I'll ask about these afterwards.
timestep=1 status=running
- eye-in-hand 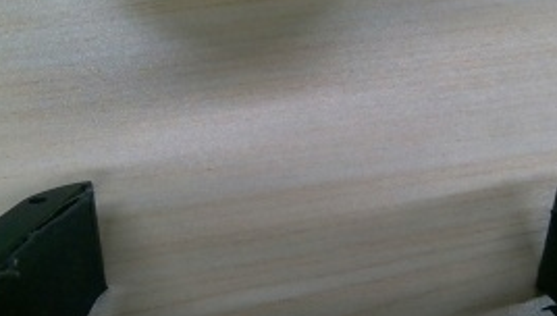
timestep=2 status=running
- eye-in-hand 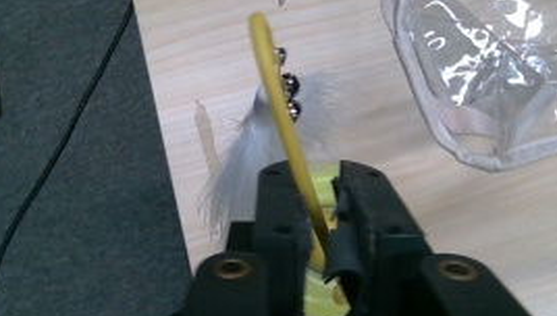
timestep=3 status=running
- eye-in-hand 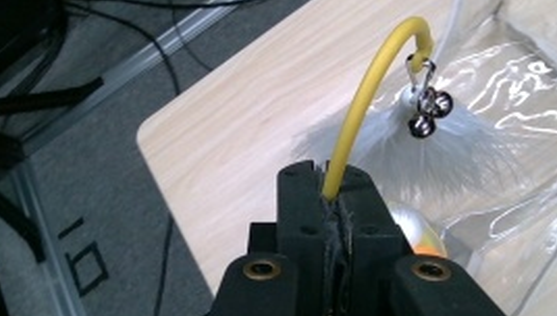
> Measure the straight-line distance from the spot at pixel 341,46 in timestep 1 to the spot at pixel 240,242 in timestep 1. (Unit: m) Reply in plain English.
Looks like 0.049 m.
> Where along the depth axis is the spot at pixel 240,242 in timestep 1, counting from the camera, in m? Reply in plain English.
It's about 0.099 m away.
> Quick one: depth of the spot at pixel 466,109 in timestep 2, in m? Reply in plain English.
Maybe 0.241 m.
